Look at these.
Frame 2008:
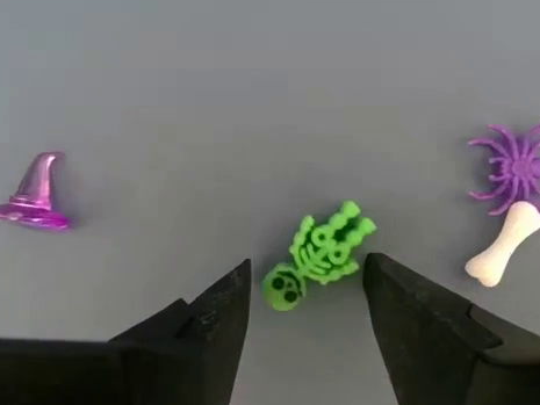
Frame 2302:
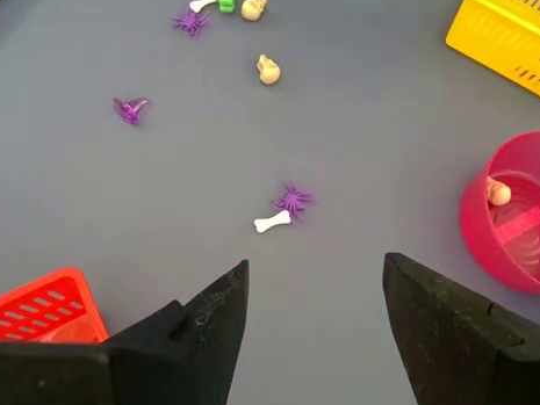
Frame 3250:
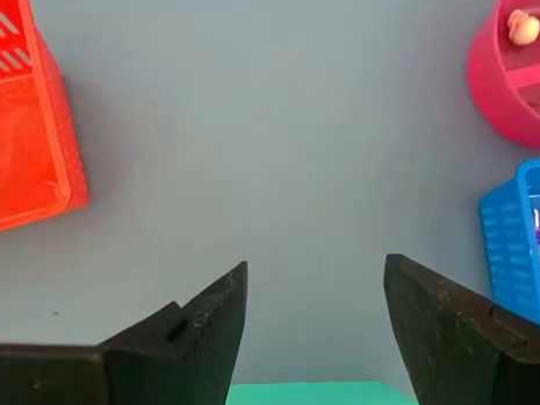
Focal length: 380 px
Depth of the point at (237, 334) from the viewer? 0.090 m.
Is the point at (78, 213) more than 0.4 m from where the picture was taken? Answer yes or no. No.
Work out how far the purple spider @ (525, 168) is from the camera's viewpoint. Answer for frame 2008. 0.101 m.
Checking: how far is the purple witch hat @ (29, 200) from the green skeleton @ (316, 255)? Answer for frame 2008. 0.085 m.
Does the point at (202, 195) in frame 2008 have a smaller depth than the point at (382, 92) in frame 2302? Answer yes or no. Yes.
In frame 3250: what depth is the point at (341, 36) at 0.244 m.
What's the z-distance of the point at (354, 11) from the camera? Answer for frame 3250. 0.247 m.
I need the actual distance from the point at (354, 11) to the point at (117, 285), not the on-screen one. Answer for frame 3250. 0.228 m.
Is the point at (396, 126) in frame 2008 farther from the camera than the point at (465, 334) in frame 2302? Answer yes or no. Yes.
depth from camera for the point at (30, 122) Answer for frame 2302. 0.267 m.
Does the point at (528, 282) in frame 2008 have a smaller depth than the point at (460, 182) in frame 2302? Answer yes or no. Yes.
